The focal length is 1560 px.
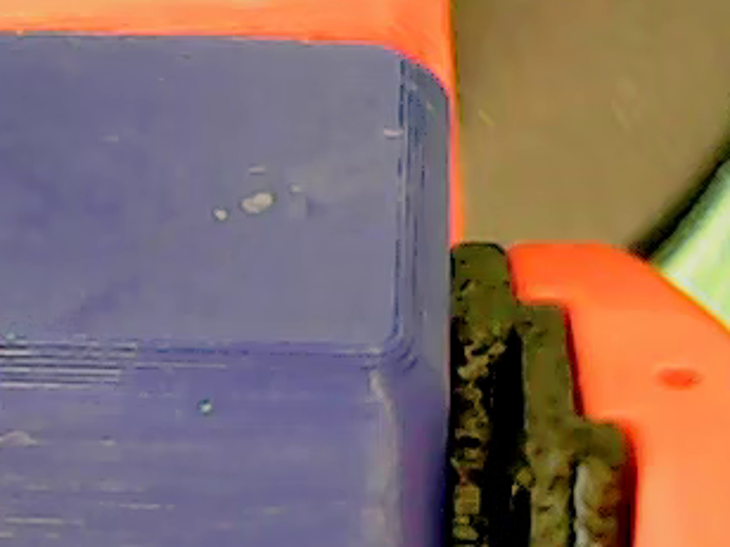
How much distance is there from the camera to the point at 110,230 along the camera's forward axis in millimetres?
111

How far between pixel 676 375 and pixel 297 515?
0.100ft

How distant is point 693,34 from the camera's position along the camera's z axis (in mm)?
183

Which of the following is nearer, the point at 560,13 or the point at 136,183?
the point at 136,183

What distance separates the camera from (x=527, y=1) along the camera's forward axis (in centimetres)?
18.3

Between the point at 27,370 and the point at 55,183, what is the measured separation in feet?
0.054

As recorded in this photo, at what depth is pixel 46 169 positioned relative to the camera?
0.115 metres

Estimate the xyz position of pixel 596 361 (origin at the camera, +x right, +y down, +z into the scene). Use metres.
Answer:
(0.017, 0.007, 0.117)

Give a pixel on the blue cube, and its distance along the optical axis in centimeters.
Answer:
(114, 443), 10.5 centimeters

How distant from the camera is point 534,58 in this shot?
18.6 cm

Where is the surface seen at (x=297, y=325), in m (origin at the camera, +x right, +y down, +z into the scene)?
(-0.005, 0.004, 0.105)

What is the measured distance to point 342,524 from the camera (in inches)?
4.19

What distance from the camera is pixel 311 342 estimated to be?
10.4 centimetres

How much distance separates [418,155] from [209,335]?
24 millimetres

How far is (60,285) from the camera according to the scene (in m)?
0.107

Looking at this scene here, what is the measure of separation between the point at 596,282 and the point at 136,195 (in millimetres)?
40

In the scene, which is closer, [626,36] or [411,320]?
[411,320]
